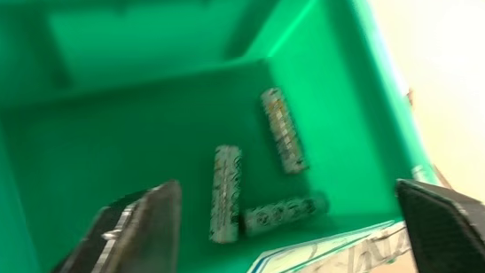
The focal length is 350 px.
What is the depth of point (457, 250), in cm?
7.0
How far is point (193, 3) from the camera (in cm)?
13.7
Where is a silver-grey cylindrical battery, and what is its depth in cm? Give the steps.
Location: (262, 220)
Edge pixels: (282, 200), (288, 222)
Apparent size = √((288 − 282)² + (222 − 200)²) = 23 px
Actual size ≈ 1.3 cm
Depth = focal length × actual size ÷ apparent size = 350 × 1.3 ÷ 23 = 19.8 cm
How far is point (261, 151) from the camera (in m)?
0.21
